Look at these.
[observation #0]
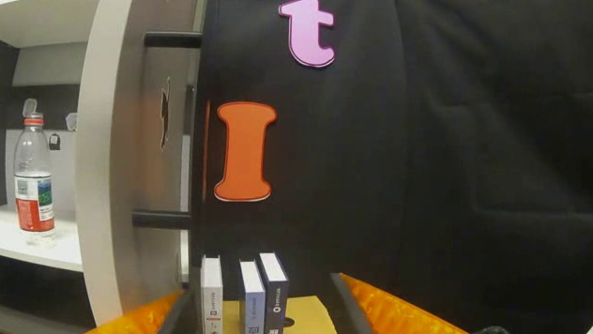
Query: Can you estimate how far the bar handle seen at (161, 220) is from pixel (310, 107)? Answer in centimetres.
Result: 77.6 cm
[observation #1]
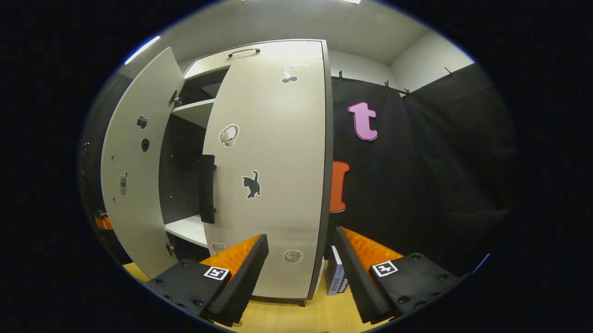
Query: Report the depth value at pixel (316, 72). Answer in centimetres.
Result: 29.7 cm
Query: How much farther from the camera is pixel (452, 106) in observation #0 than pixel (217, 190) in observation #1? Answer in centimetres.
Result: 58.1 cm
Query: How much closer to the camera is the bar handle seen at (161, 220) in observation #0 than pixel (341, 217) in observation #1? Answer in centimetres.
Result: 62.4 cm
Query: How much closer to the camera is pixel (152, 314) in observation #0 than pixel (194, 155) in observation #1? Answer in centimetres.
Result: 41.0 cm
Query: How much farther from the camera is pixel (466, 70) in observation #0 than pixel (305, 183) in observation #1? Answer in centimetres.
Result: 50.3 cm
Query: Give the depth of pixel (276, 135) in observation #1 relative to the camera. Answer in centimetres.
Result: 28.1 cm
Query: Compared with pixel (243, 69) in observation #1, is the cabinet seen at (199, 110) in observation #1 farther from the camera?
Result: yes
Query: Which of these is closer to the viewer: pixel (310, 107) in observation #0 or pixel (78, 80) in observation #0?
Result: pixel (78, 80) in observation #0
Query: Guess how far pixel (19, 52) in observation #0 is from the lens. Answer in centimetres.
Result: 44.1 cm
